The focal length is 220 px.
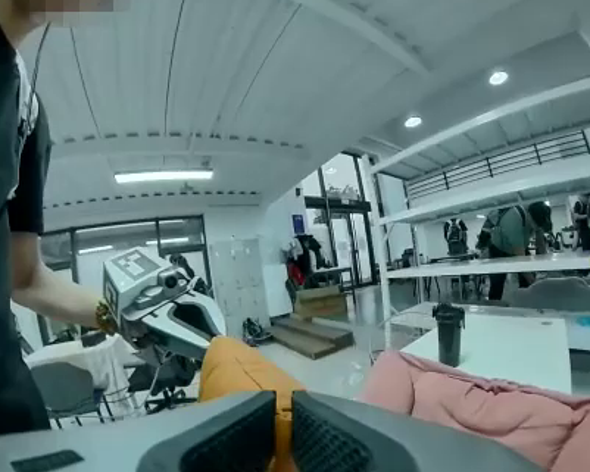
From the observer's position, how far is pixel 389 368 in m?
0.525

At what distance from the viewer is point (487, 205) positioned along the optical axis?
148.4cm

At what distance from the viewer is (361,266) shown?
237.82 inches

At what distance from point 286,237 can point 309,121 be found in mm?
2847

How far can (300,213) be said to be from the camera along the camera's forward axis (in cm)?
553.8

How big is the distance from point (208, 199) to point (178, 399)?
383.0 cm

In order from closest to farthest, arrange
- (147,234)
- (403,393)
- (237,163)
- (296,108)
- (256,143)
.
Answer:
(403,393), (296,108), (256,143), (237,163), (147,234)

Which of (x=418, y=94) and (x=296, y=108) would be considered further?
(x=296, y=108)

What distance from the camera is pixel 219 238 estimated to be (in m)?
4.529

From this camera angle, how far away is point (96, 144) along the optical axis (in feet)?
6.475

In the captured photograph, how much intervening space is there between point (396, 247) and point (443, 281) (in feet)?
8.005

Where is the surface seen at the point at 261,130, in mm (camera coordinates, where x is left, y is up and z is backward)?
(419, 1367, -2796)

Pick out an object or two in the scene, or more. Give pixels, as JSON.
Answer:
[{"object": "fabric", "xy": [246, 369]}]

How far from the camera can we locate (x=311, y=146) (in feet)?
11.112

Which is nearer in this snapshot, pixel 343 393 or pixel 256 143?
pixel 343 393

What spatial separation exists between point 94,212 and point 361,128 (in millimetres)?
4767

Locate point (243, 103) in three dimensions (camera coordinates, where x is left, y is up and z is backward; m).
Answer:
(0.526, 1.425, -2.249)

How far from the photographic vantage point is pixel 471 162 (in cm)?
160.9
